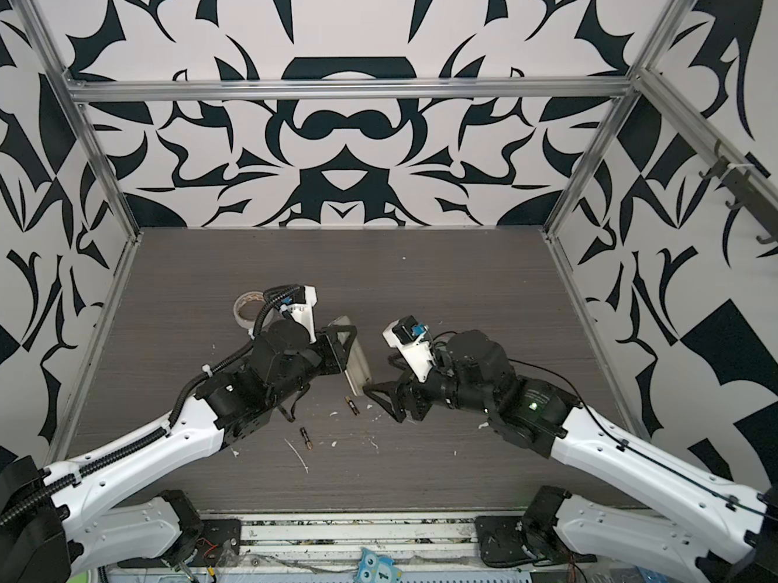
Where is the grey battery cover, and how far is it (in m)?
(258, 490), 0.814 m
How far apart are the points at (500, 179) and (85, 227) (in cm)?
103.5
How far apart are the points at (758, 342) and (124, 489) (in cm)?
92.1
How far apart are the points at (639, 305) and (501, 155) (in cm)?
46.0
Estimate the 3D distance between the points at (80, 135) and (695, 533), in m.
1.232
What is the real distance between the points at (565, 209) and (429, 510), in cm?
85.3
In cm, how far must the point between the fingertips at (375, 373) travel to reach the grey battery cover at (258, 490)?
31.9
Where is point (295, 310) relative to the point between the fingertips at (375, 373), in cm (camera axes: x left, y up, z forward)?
13.0, 11.1, -6.0
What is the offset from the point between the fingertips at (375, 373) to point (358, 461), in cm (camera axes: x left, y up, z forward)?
2.1, -19.1, 10.7
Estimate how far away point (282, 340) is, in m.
0.561
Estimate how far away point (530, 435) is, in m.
0.532
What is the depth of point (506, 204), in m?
1.215
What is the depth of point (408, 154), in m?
1.104
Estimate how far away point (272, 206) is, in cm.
121.2
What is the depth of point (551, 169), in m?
1.137
